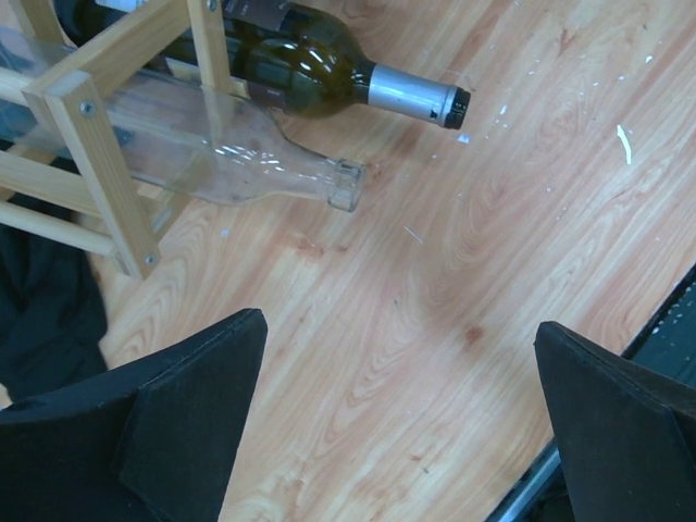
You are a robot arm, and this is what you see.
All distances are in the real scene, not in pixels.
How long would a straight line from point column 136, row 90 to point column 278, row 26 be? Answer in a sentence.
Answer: distance from point column 136, row 90 to point column 278, row 26 is roughly 97 mm
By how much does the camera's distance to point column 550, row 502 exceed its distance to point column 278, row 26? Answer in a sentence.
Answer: Behind point column 278, row 26, at a greater camera distance, sits point column 550, row 502, by 86 mm.
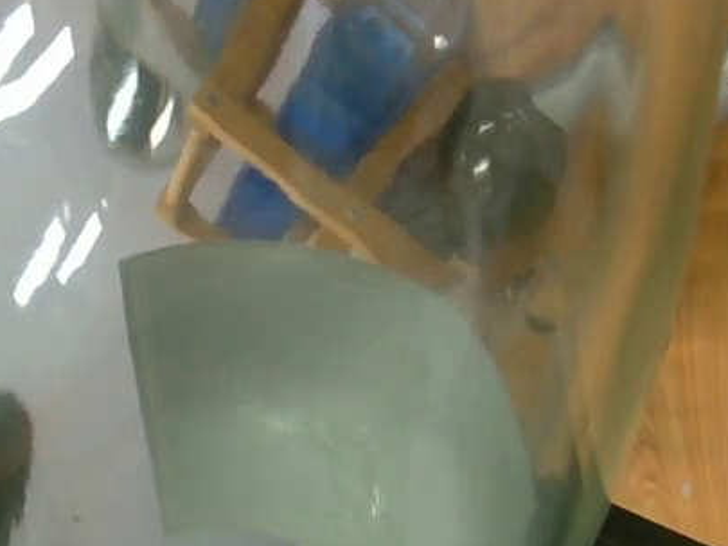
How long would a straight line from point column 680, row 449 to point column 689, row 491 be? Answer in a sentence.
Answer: distance from point column 680, row 449 to point column 689, row 491 is roughly 21 mm
